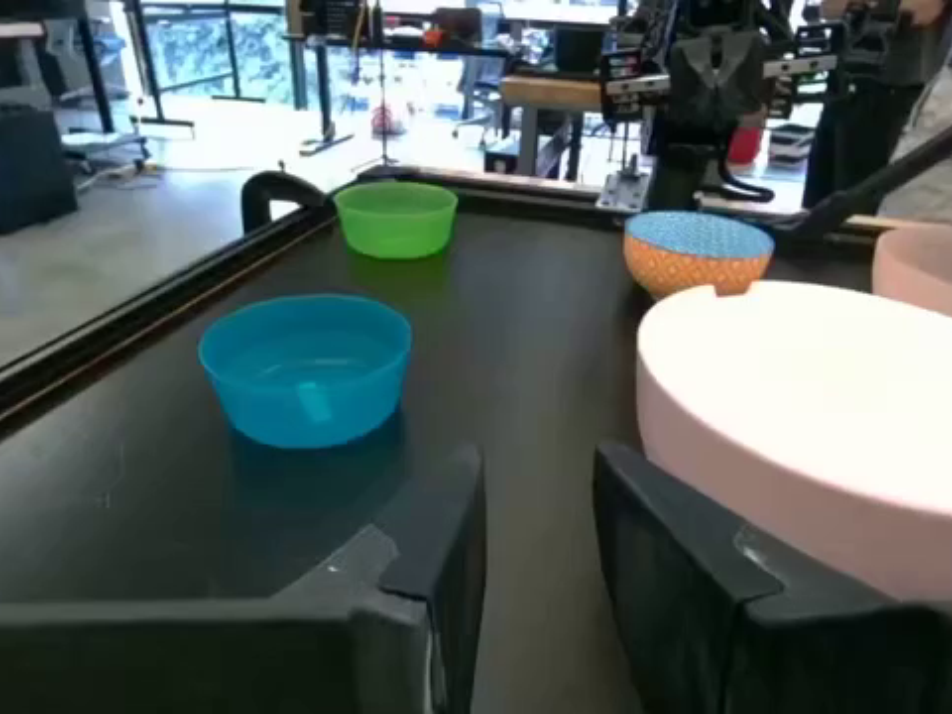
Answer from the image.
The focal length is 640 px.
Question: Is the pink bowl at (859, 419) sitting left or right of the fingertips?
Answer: right

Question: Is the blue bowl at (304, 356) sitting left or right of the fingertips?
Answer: left

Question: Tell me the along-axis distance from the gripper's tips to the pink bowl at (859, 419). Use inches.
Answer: approximately 7.8 in

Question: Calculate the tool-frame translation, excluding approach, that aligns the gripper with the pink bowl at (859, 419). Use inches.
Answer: right 7.1 in, down 3.2 in

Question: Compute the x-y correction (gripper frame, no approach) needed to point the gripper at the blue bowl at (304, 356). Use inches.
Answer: left 4.9 in, down 3.2 in

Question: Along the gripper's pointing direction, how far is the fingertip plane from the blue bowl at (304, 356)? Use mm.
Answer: approximately 293 mm

